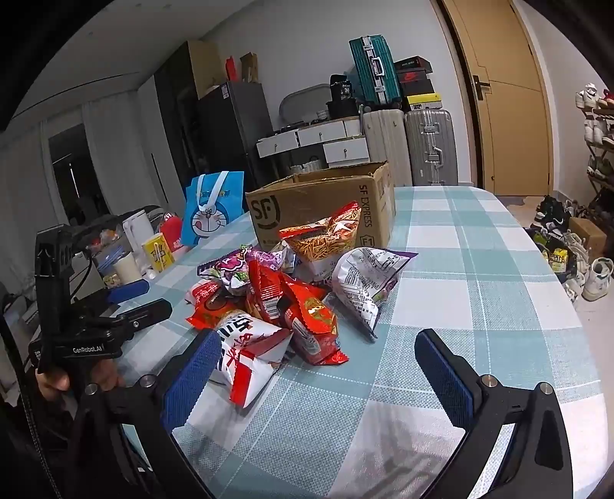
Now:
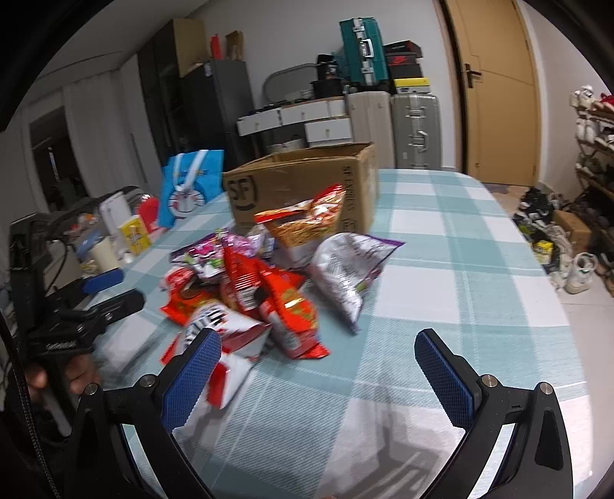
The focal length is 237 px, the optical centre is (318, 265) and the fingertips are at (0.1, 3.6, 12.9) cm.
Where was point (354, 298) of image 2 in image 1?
[371, 307]
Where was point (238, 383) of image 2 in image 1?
[260, 387]
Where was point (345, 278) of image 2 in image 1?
[362, 289]
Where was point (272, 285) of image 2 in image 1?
[295, 294]
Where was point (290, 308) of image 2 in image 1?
[311, 314]
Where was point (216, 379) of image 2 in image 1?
[240, 381]
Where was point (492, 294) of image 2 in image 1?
[505, 301]
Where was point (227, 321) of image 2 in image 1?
[252, 327]
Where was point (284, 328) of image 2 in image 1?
[305, 333]
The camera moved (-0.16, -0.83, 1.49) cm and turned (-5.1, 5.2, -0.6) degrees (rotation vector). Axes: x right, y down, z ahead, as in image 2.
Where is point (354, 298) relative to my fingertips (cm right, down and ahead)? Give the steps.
In image 1: (371, 307)
Lens distortion: too large to triangulate
Depth ≈ 20.0 cm
Right of the camera = (x − centre x) × depth ÷ focal length = (354 − 318) × 20.0 ÷ 237 = 3.0 cm
Down from the camera = (y − centre y) × depth ÷ focal length = (298 − 265) × 20.0 ÷ 237 = 2.8 cm
From the fingertips = (right, down, depth) − fingertips = (3.0, 2.8, 20.0) − (0.1, 3.6, 12.9) = (2.9, -0.8, 7.1) cm
Between the fingers? no
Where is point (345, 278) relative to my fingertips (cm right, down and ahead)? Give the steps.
In image 1: (362, 289)
Lens distortion: small
With the camera's turn undone = (362, 289) rotated by (5.1, -5.2, 0.6) degrees = (340, 268)
Parallax in y = 268 − 278 = -10 px
Pixels from centre = 268 − 265 = 3 px
Depth = (focal length × move down − pixels from centre × move ahead) ÷ parallax = (237 × (-0.83) − 3 × 1.49) ÷ (-10) = (-196.71 − 4.47) ÷ (-10) = -201.18 ÷ (-10) = 20.1 cm
Right of the camera = (x − centre x) × depth ÷ focal length = (345 − 318) × 20.1 ÷ 237 = 2.3 cm
Down from the camera = (y − centre y) × depth ÷ focal length = (278 − 265) × 20.1 ÷ 237 = 1.1 cm
From the fingertips = (right, down, depth) − fingertips = (2.3, 1.1, 20.1) − (0.1, 3.6, 12.9) = (2.2, -2.5, 7.2) cm
Between the fingers? no
